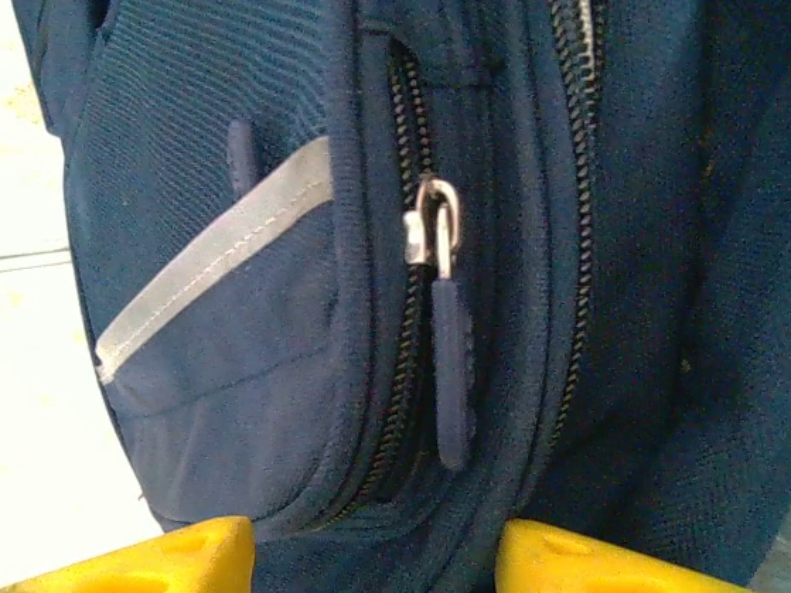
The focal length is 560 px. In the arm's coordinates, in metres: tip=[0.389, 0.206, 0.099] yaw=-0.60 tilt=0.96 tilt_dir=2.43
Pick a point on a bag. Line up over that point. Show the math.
Bag: at (487, 241)
Spot straight below the gripper: (421, 520)
Offset right in the picture ≈ 0.004 m
Offset up in the picture ≈ 0.050 m
Picture right, in the arm's axes = (cos(yaw), sin(yaw)) = (cos(-0.60), sin(-0.60)) = (0.825, -0.565)
Picture up, in the arm's axes = (-sin(yaw), cos(yaw)) = (0.565, 0.825)
Move = offset right × picture right + offset up × picture up = 0.004 × (0.825, -0.565) + 0.050 × (0.565, 0.825) = (0.032, 0.039) m
Goal = tip + move = (0.389, 0.206) + (0.032, 0.039) = (0.421, 0.245) m
Length of the move = √(0.032² + 0.039²) = 0.050 m
Lined up to begin with (within 0.02 m)? 0.050 ≥ 0.02, so no
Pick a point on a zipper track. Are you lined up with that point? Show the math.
Zipper track: at (582, 57)
Spot straight below the gripper: (421, 520)
Offset right in the picture ≈ 0.010 m
Offset up in the picture ≈ 0.075 m
Picture right, in the arm's axes = (cos(yaw), sin(yaw)) = (cos(-0.60), sin(-0.60)) = (0.825, -0.565)
Picture up, in the arm's axes = (-sin(yaw), cos(yaw)) = (0.565, 0.825)
Move = offset right × picture right + offset up × picture up = 0.010 × (0.825, -0.565) + 0.075 × (0.565, 0.825) = (0.051, 0.056) m
Goal = tip + move = (0.389, 0.206) + (0.051, 0.056) = (0.440, 0.262) m
Length of the move = √(0.051² + 0.056²) = 0.076 m
Lined up (within 0.02 m)? 0.076 ≥ 0.02, so no
